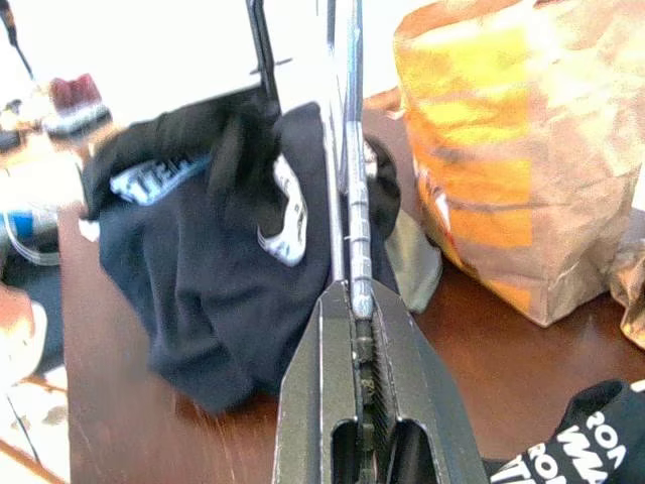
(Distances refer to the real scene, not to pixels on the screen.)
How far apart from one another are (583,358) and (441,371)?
365 mm

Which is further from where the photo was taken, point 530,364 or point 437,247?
point 437,247

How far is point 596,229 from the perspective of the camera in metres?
0.360

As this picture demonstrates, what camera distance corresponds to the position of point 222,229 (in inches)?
13.57

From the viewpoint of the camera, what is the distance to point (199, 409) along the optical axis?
0.371m

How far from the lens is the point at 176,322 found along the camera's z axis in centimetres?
33.6

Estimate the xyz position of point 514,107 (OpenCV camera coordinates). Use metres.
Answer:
(0.150, -0.099, 0.310)

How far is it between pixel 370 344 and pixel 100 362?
0.456 m

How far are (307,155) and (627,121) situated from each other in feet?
0.939

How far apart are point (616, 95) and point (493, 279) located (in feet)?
0.614

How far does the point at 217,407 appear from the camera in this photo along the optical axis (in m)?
0.337

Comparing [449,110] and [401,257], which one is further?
[401,257]

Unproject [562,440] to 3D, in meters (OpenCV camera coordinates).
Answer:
(0.132, 0.112, 0.218)

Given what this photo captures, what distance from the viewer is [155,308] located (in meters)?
0.341

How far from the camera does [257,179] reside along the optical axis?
1.193 ft

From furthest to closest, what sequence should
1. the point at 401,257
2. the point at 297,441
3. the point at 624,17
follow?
the point at 401,257, the point at 624,17, the point at 297,441

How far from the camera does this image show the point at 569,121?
0.311 metres

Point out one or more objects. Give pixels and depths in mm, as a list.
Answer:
- bar (353, 182): 105 mm
